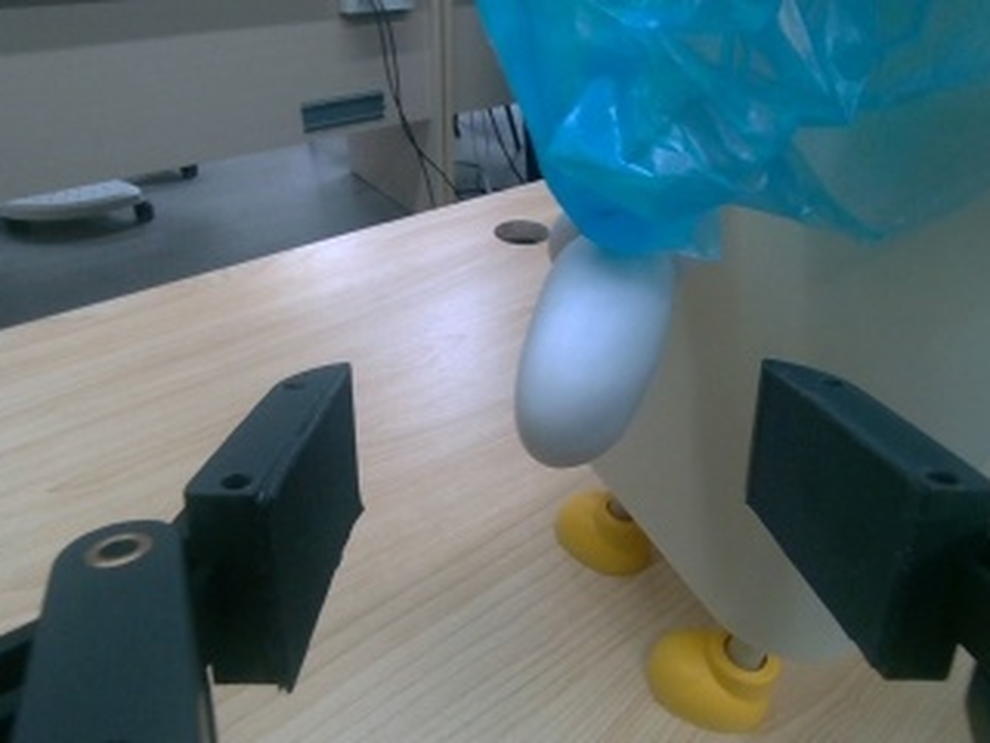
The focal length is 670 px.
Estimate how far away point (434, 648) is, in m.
0.27
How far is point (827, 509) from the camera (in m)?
0.09
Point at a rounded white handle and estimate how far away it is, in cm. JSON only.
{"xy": [589, 363], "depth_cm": 11.1}
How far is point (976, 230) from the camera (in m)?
0.12
